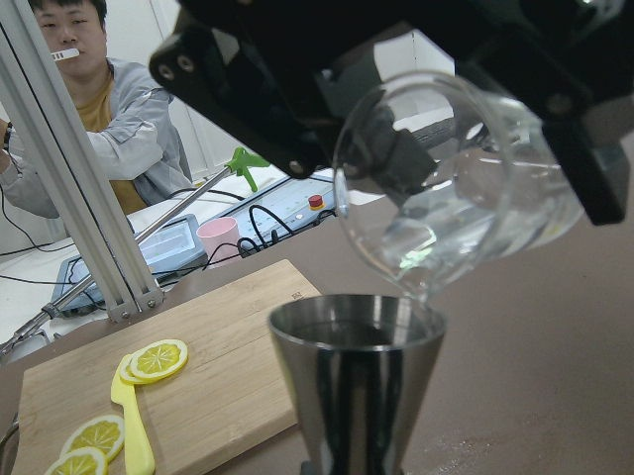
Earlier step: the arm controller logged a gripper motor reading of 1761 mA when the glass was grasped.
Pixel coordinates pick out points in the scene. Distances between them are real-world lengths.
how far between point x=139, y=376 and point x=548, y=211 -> approximately 41.8 centimeters
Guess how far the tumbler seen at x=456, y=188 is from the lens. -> approximately 13.2 centimeters
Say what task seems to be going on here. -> The robot seems to be pouring clear liquid from a glass into a metal cup.
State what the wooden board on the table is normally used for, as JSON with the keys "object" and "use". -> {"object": "wooden board", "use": "cutting and preparing food"}
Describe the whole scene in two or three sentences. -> A dark gripper holds a clear glass tilted over a shiny metal cup on a brown table. To the left, a wooden board holds yellow lemon slices and a yellow utensil. Behind a metal frame, a person in a light jacket sits near a pink cup, cables and a control box with a red button.
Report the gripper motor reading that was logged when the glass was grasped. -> The logged gripper motor reading was 1761 mA.
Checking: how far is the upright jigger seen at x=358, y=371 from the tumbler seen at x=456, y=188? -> approximately 6.1 centimeters
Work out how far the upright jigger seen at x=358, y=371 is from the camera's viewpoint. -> approximately 10.2 centimeters
